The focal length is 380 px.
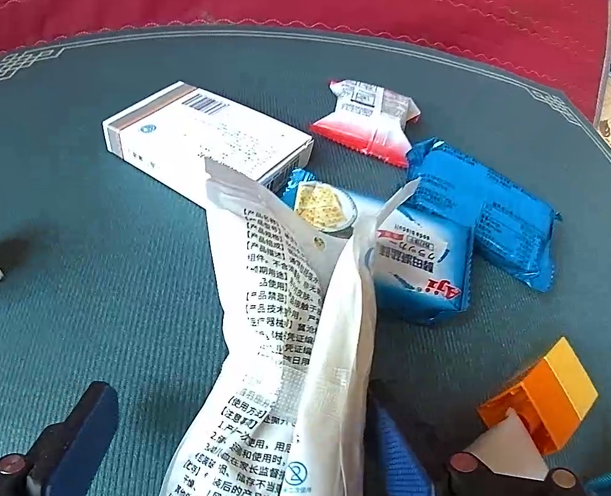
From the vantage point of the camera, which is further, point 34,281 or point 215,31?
point 215,31

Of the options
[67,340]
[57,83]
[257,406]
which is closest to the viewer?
[257,406]

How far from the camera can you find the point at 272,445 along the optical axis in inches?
3.12

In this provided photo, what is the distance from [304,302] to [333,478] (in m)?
0.045

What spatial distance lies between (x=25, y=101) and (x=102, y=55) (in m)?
0.093

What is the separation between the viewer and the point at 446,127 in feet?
0.922

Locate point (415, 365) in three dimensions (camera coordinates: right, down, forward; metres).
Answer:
(0.047, 0.047, 0.148)

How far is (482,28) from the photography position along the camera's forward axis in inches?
19.81

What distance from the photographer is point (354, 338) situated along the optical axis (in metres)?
0.096

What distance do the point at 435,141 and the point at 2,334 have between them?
236mm

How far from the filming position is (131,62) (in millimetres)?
288

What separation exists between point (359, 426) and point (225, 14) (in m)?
0.512

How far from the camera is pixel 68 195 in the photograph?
0.576 feet

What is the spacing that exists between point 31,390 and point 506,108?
447 mm

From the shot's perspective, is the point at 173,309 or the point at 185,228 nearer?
the point at 173,309

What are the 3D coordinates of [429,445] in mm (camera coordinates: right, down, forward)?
(31, 45, 78)

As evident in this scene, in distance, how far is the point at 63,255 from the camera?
0.152 m

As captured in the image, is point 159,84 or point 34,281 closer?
point 34,281

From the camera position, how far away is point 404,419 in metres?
0.088

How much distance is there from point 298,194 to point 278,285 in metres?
0.073

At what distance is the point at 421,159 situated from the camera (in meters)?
0.198

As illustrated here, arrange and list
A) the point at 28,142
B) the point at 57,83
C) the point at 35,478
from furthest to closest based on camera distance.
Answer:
the point at 57,83
the point at 28,142
the point at 35,478

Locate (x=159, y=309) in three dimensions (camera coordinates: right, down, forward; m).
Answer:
(-0.058, 0.024, 0.144)
